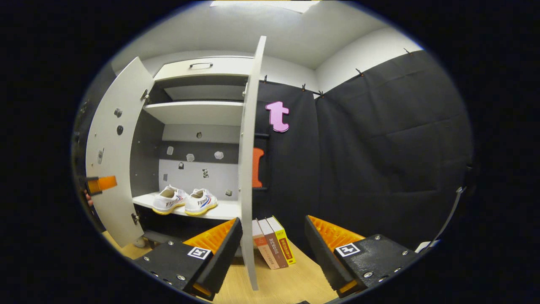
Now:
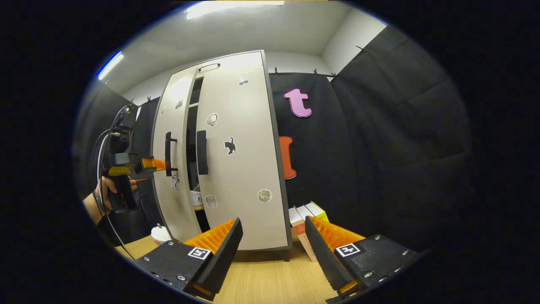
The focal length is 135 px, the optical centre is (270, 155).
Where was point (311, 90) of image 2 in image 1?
[294, 105]
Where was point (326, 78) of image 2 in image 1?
[312, 95]
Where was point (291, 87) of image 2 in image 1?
[274, 99]
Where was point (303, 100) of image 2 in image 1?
[283, 114]
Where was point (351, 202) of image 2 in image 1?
hidden
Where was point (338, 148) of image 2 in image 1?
[307, 167]
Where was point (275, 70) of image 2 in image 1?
[265, 78]
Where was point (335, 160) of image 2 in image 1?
[301, 178]
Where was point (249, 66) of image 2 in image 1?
[243, 72]
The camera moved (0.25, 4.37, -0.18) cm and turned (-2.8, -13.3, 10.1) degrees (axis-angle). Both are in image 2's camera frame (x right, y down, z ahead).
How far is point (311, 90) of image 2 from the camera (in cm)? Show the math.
Match in image 1: (294, 105)
Lens distortion: too large to triangulate
Depth by eye: about 96.8 cm
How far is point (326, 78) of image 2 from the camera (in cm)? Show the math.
Match in image 1: (312, 95)
Lens distortion: too large to triangulate
Depth by eye: about 98.0 cm
